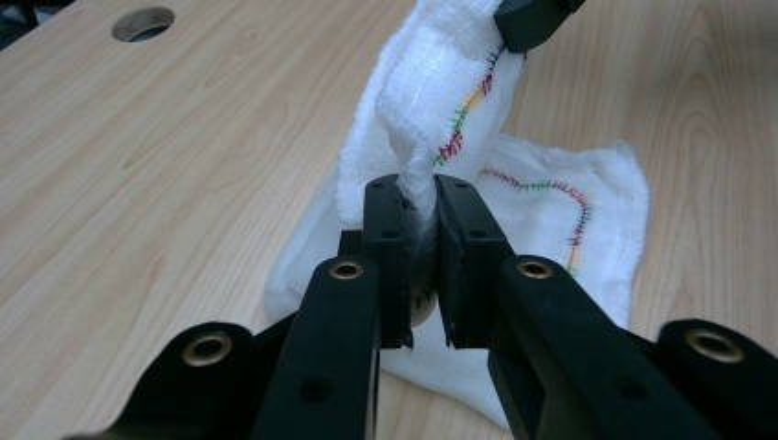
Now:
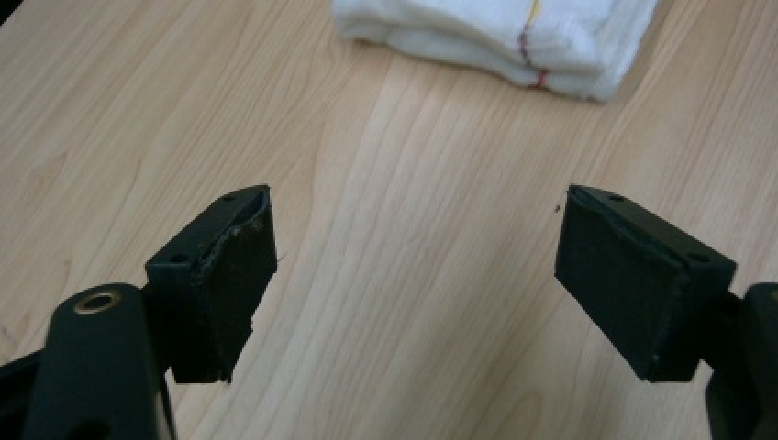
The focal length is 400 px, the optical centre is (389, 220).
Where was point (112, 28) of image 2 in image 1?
out of view
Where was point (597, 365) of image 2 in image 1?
out of view
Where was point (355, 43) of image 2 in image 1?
hidden
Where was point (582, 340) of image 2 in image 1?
out of view
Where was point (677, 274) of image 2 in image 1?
on the gripper
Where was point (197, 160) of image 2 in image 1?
out of view
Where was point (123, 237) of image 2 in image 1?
out of view
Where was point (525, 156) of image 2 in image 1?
out of view
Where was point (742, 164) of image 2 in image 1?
out of view
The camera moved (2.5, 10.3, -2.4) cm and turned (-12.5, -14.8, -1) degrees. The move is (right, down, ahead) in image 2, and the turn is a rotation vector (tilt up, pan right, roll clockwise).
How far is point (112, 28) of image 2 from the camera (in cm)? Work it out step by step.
Match in image 1: out of view, so can't triangulate
Depth ≈ 28.1 cm
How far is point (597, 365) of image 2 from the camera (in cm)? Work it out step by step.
Match in image 1: out of view, so can't triangulate
Depth ≈ 12.9 cm
